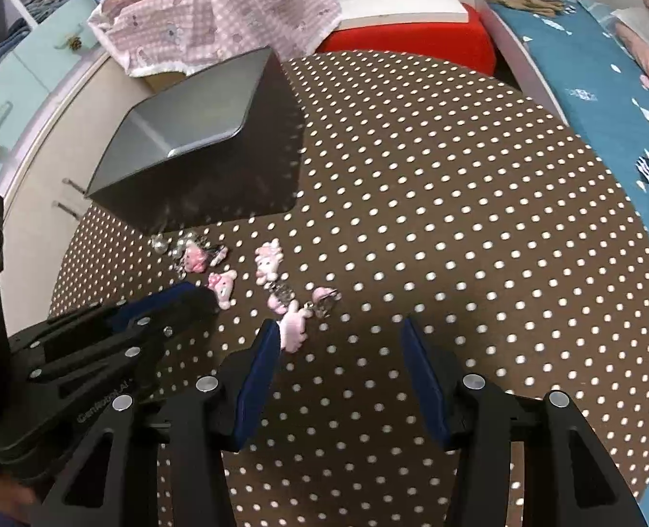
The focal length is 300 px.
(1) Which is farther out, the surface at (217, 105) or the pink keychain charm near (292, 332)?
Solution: the surface at (217, 105)
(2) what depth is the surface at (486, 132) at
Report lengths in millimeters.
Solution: 165 mm
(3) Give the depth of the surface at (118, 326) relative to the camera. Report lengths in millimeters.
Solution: 133 mm
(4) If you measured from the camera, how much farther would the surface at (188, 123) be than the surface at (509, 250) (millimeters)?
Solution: 84 mm
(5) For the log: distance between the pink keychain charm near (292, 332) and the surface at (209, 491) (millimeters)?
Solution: 106 mm
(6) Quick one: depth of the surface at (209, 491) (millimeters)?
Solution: 43 mm
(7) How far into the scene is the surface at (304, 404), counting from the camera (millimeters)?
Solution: 138 mm
